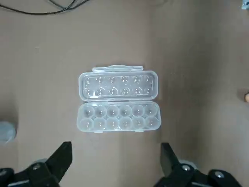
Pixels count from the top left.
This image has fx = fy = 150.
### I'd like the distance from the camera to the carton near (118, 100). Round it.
0.59 metres

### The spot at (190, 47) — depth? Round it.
0.58 metres

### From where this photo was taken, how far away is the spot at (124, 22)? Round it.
0.58 metres

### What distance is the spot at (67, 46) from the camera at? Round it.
0.59 metres

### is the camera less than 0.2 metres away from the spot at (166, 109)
no

